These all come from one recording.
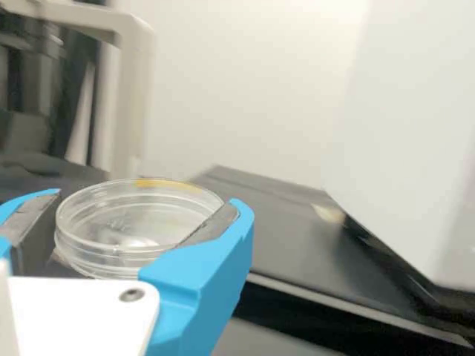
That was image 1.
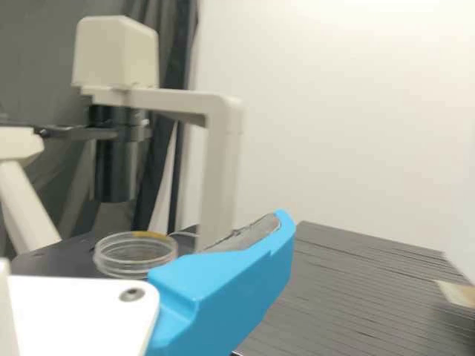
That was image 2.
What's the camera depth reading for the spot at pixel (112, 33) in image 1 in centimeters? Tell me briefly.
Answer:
Looks like 34.4 centimeters.
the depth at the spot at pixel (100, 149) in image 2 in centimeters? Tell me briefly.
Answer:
Maybe 34.5 centimeters.
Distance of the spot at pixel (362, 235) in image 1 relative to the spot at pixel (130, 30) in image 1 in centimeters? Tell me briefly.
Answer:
About 40.6 centimeters apart.
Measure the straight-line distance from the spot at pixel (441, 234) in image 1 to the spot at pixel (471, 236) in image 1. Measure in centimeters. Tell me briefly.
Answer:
Looks like 2.3 centimeters.
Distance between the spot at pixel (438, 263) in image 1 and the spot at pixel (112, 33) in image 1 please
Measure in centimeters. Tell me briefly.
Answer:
Approximately 38.1 centimeters.
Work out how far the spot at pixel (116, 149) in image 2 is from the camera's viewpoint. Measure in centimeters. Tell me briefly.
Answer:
Its depth is about 34.7 centimeters.
